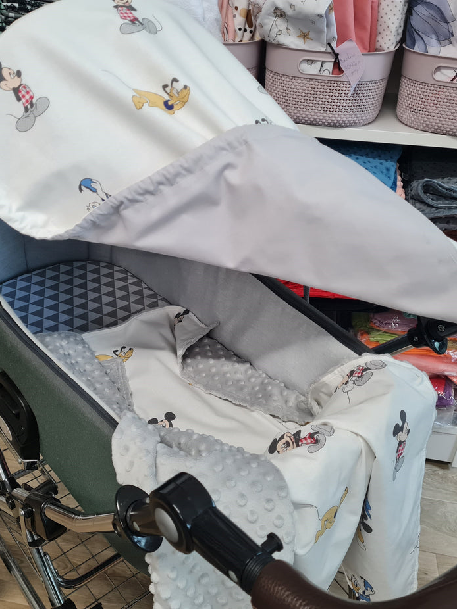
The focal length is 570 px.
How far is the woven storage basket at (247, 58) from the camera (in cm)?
114.5
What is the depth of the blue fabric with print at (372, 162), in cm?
122.9
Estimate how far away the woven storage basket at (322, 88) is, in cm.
111.2
